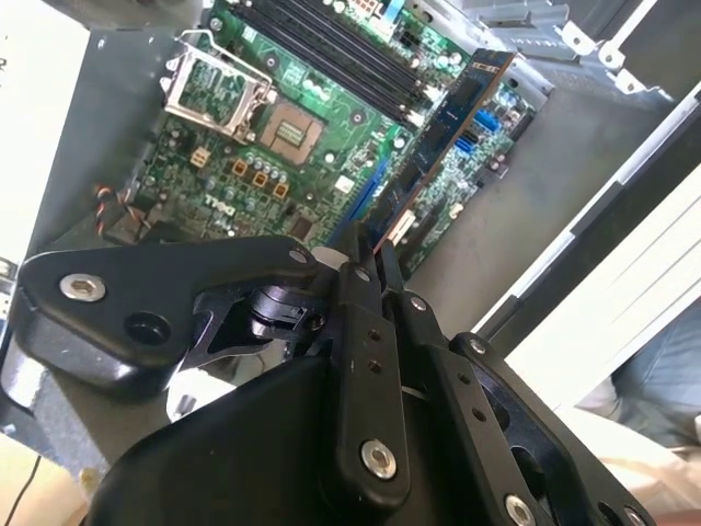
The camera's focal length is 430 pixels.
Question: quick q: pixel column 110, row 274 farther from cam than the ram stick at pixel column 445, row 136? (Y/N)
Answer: N.

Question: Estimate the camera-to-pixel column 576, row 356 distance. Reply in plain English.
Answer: Roughly 49.1 cm from the viewpoint.

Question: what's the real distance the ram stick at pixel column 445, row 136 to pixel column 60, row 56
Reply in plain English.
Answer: ~16.6 cm

